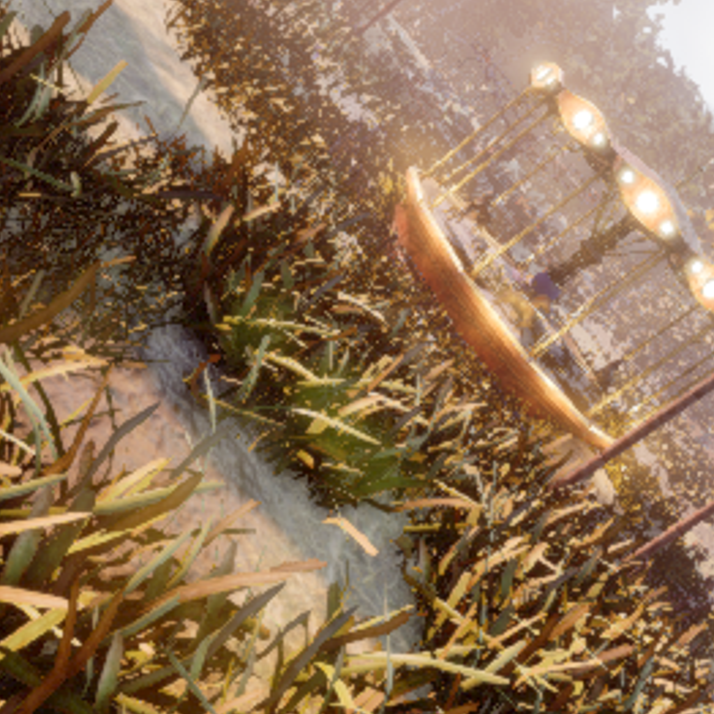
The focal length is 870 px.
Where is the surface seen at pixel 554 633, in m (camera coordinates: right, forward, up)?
(1.45, 6.25, -1.98)

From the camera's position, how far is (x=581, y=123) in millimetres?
15619

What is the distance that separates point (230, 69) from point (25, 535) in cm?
903

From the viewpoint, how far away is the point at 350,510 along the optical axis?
22.8ft

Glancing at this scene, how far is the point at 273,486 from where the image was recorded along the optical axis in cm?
628

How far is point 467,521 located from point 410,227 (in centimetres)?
1147

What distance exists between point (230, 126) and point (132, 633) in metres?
8.03

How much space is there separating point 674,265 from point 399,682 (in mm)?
19199

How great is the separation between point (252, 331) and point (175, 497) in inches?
130

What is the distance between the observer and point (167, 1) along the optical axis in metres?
12.0

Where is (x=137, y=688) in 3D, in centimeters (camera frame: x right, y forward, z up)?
(-82, 358, -127)

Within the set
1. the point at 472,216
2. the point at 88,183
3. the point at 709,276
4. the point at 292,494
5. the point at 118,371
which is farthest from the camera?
the point at 472,216

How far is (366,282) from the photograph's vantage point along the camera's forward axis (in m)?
10.2

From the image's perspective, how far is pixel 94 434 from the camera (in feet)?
16.8

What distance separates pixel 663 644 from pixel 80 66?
8.22 meters

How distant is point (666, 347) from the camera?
59.2 meters

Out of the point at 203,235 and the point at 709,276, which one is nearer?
the point at 203,235

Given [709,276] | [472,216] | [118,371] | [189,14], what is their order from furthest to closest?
[472,216] → [709,276] → [189,14] → [118,371]

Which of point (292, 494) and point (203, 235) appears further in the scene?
point (203, 235)

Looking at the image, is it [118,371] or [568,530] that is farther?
[568,530]

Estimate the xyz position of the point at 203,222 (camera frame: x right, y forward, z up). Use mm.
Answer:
(-1148, 6917, 1064)

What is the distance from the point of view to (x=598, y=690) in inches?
270

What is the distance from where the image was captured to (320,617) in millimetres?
5730
